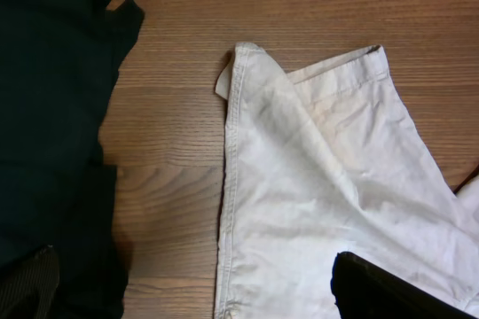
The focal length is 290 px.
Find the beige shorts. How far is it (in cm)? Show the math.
Pixel: (336, 189)
Edge pixels: (225, 181), (443, 181)
Size in the image = 443 - 225 = 218 px
Physical size ~ 25.9 cm
Distance from the camera = focal length * physical size / size in the image = 290 * 25.9 / 218 = 34.5 cm
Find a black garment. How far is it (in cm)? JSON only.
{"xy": [17, 58], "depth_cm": 28.9}
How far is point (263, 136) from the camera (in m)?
0.326
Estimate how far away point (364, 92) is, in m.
0.334
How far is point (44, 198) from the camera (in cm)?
28.7
